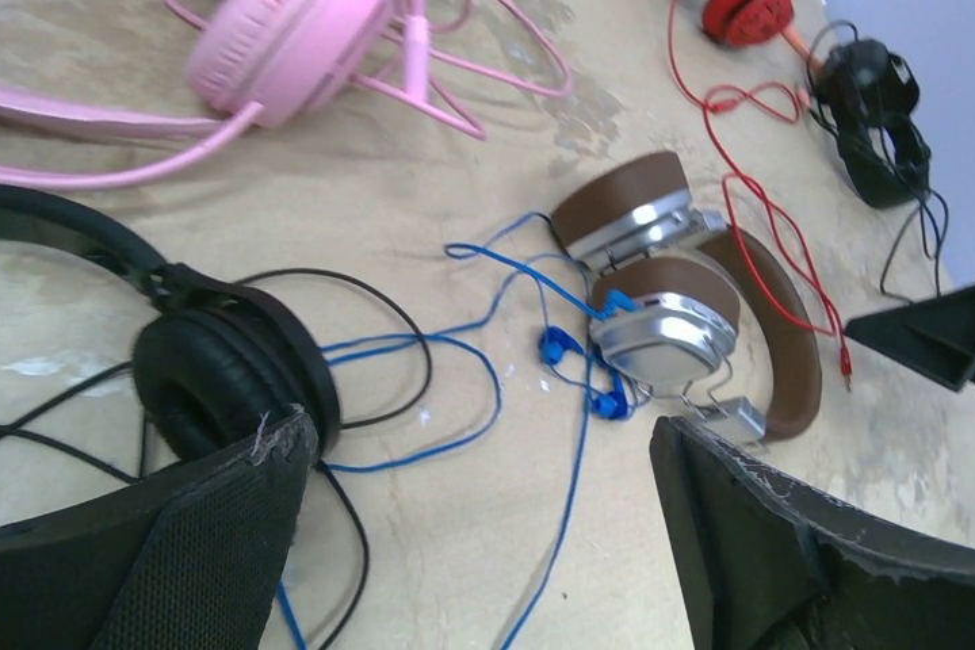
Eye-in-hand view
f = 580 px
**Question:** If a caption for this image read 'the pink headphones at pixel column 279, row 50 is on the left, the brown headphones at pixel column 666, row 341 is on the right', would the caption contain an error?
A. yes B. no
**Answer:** B

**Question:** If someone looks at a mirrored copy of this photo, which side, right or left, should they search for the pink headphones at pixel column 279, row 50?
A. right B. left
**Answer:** A

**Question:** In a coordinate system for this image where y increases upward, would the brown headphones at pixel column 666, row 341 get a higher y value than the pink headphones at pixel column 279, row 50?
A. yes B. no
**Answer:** B

